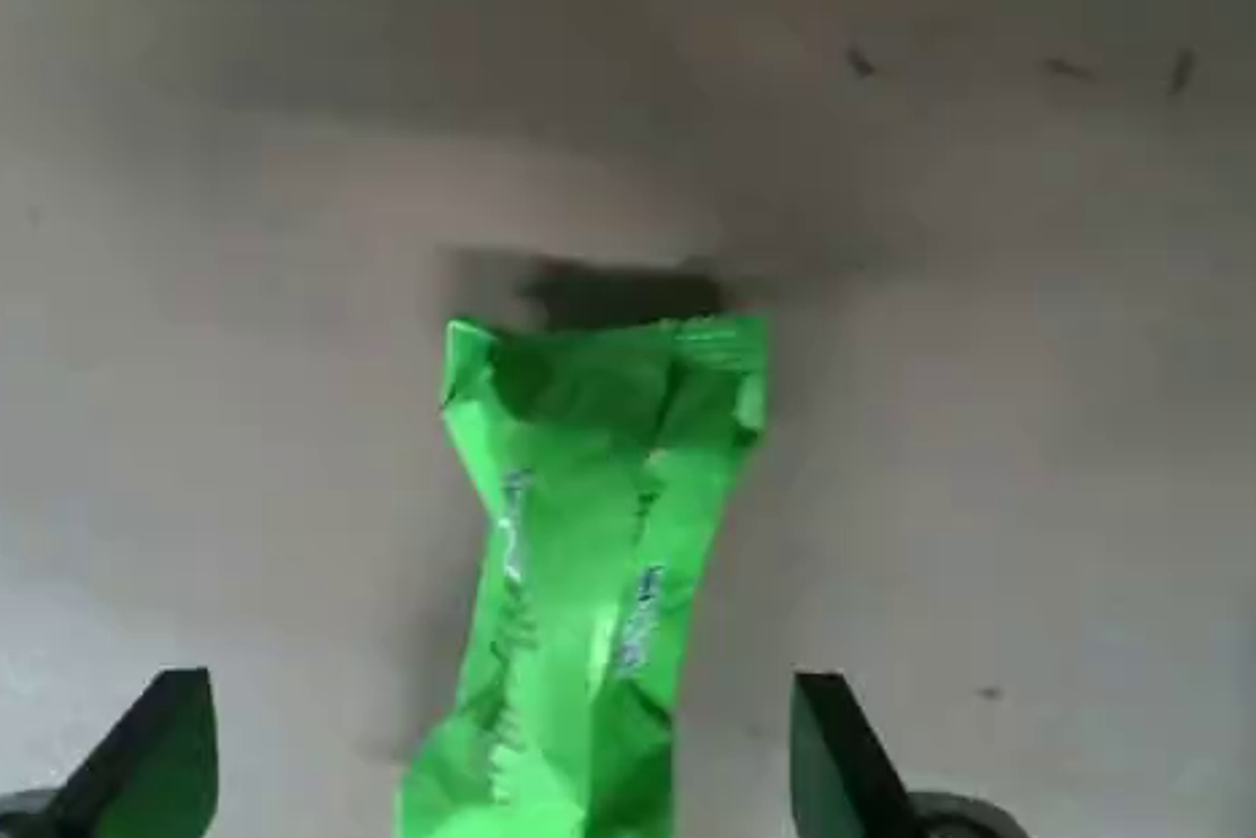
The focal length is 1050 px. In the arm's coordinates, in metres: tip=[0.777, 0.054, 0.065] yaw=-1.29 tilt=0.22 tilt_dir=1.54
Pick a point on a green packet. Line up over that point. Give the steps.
Green packet: at (602, 440)
Where the gripper would land: (538, 646)
Gap right in the picture ≈ 0.010 m
Gap up in the picture ≈ 0.034 m
Picture right, in the arm's axes = (cos(yaw), sin(yaw)) = (cos(-1.29), sin(-1.29)) = (0.277, -0.961)
Picture up, in the arm's axes = (-sin(yaw), cos(yaw)) = (0.961, 0.277)
Move = gap right × picture right + gap up × picture up = 0.010 × (0.277, -0.961) + 0.034 × (0.961, 0.277) = (0.035, 0.000) m
New position = tip + move = (0.777, 0.054) + (0.035, 0.000) = (0.812, 0.054) m
Length of the move = √(0.035² + 0.000²) = 0.035 m
Lined up to begin with (within 0.02 m)? 0.035 ≥ 0.02, so no
